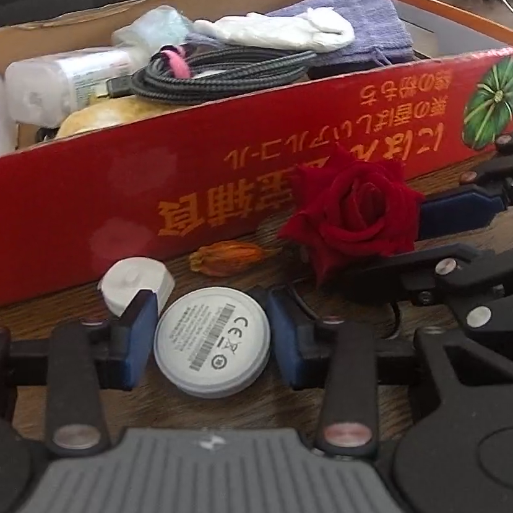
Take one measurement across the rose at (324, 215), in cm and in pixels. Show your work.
Physical span ≈ 5.3 cm
Edges: (279, 232), (408, 186)
Span in pixels = sqrt((408 - 279)^2 + (232 - 186)^2) = 137 px
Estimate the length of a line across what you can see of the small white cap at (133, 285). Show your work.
Physical span ≈ 3.0 cm
Edges: (99, 288), (174, 283)
Span in pixels = sqrt((174 - 99)^2 + (288 - 283)^2) = 75 px
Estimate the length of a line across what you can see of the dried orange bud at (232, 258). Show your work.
Physical span ≈ 3.2 cm
Edges: (189, 258), (266, 258)
Span in pixels = 266 - 189 = 77 px
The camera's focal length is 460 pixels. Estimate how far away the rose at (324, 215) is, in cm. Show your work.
Distance = focal length * physical span / span in pixels = 460 * 5.3 / 137 = 17.8 cm
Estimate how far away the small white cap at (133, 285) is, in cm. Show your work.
Distance = focal length * physical span / span in pixels = 460 * 3.0 / 75 = 18.4 cm
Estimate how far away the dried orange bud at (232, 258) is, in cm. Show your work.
Distance = focal length * physical span / span in pixels = 460 * 3.2 / 77 = 19.1 cm
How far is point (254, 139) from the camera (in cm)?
17.8
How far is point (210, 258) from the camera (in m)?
0.187
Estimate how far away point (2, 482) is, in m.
0.046
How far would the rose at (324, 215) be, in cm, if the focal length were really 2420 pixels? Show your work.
Distance = focal length * physical span / span in pixels = 2420 * 5.3 / 137 = 93.6 cm
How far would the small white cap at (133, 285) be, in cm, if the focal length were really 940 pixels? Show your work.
Distance = focal length * physical span / span in pixels = 940 * 3.0 / 75 = 37.6 cm
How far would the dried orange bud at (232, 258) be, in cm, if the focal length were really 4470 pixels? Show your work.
Distance = focal length * physical span / span in pixels = 4470 * 3.2 / 77 = 185.8 cm
